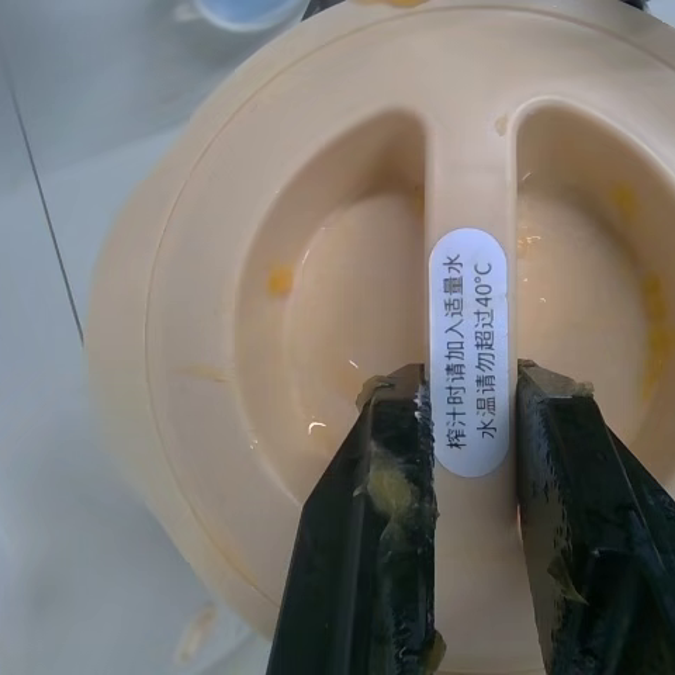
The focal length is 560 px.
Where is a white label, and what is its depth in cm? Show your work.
Pixel: (468, 277)
Endpoints: (467, 229), (470, 475)
Span in pixels = √((470 - 467)² + (475 - 229)²) = 246 px
Physical span ≈ 4.2 cm
Distance from the camera = focal length × physical span / span in pixels = 560 × 4.2 / 246 = 9.6 cm
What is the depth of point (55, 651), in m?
0.275
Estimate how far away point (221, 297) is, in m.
0.109
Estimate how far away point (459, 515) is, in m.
0.092
